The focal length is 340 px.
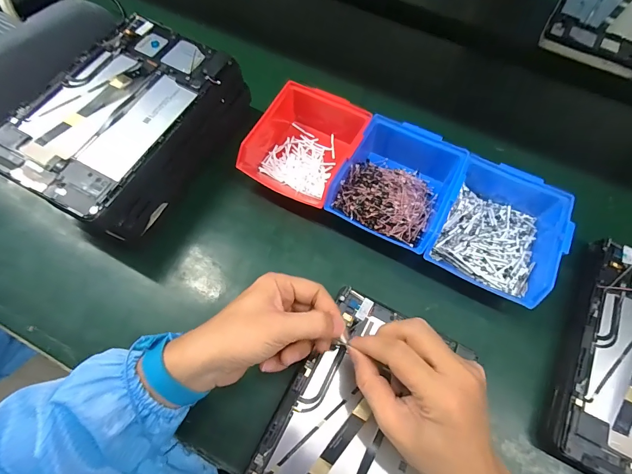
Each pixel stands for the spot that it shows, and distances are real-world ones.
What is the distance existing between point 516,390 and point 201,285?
13.98 inches

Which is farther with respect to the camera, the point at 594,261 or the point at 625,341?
the point at 594,261

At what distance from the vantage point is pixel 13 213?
41.7 centimetres

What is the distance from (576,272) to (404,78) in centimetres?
60.9

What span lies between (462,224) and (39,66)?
506 mm

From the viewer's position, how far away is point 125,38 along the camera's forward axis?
1.293 ft

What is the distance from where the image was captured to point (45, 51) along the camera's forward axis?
0.37m

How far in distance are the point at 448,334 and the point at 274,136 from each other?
1.083ft

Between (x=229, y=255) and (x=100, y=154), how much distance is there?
0.17 meters

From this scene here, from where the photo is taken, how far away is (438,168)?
0.44 meters

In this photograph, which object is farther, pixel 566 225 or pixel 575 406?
pixel 566 225

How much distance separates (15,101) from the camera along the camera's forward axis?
367mm

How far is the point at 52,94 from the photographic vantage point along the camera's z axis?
36.6 cm

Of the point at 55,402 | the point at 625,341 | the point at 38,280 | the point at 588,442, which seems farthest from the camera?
the point at 38,280

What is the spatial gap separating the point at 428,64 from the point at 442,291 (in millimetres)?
619

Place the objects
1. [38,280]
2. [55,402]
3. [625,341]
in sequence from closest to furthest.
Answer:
[55,402]
[625,341]
[38,280]

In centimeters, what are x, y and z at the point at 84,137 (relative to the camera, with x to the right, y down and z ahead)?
(-23.4, -10.1, 34.6)

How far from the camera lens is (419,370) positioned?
0.23 meters

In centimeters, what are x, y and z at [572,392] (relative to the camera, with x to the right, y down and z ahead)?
(24.7, 15.0, 33.1)

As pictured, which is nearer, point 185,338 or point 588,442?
point 185,338

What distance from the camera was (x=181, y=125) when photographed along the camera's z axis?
36.7 centimetres

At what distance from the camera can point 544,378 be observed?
13.92 inches

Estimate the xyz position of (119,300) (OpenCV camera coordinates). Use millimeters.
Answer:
(-215, 70, 377)
